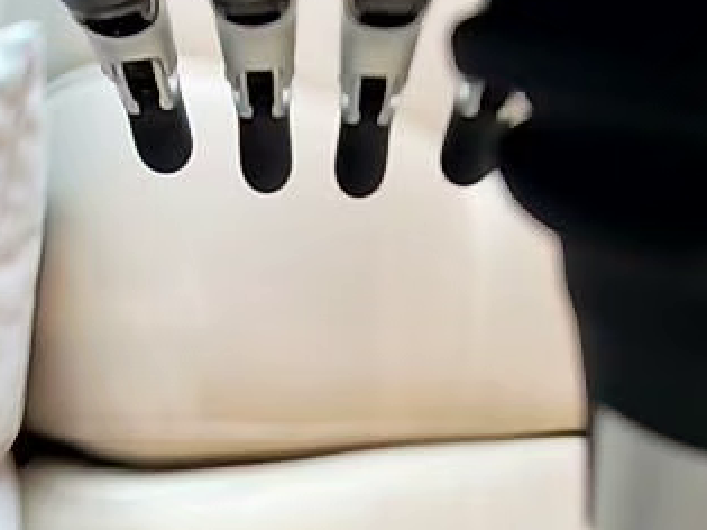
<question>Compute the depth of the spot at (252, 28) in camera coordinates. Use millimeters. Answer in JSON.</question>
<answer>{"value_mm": 143}</answer>
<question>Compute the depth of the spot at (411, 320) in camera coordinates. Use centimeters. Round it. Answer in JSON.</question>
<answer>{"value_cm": 43}</answer>
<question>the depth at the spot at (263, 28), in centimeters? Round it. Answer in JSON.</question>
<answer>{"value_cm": 14}</answer>
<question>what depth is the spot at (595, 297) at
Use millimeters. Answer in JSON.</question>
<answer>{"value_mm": 68}</answer>
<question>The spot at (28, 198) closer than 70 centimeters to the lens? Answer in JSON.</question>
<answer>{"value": true}</answer>
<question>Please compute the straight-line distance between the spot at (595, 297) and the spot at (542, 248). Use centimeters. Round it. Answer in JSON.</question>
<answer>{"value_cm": 48}</answer>
